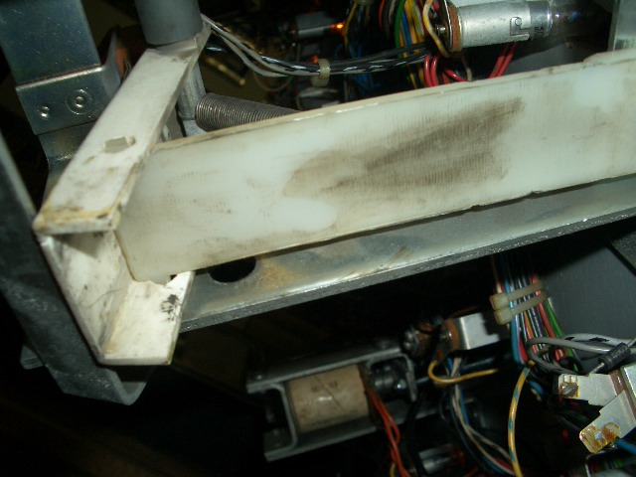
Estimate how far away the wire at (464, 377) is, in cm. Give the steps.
Opposite edges: (429, 365), (497, 372)
Physical size ≈ 2.8 cm
Size in the image = √((497 − 429)² + (372 − 365)²) = 68 px
Focal length ≈ 640 px
Depth = focal length × physical size ÷ size in the image = 640 × 2.8 ÷ 68 = 26.4 cm
